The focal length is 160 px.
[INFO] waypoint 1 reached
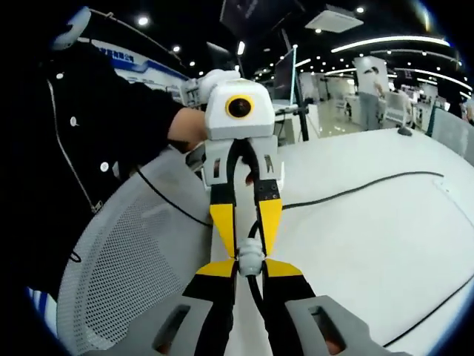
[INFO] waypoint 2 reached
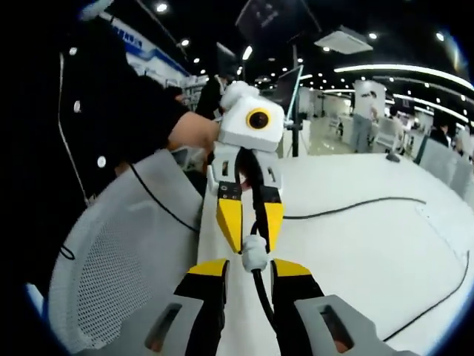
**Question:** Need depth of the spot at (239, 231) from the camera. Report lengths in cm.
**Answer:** 12.9 cm

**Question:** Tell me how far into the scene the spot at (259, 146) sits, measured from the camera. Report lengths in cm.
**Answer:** 19.7 cm

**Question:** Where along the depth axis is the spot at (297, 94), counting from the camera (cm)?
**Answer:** 61.0 cm

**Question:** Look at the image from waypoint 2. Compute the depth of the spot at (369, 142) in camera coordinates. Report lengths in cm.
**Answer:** 250.2 cm

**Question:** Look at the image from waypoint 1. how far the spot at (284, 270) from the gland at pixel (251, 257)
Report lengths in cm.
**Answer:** 3.0 cm

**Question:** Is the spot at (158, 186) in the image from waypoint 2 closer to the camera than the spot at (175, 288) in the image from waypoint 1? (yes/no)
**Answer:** no

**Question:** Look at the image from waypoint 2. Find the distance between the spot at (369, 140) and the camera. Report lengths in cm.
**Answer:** 248.6 cm

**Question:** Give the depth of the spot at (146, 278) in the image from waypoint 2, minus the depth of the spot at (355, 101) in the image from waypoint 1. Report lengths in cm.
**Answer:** -246.9 cm

